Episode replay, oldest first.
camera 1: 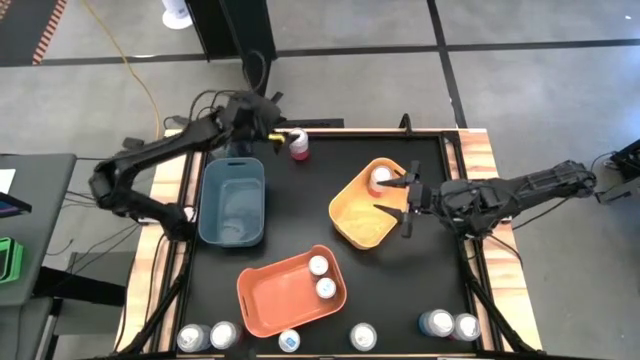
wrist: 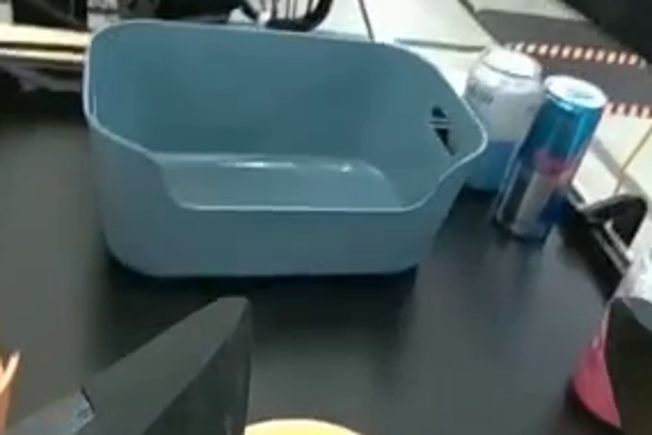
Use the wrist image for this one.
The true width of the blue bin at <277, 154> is 10.9 inches.
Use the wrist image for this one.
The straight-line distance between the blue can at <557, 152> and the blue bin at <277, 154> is 9.6 inches.
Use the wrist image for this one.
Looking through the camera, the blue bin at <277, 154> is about 26.5 inches away.
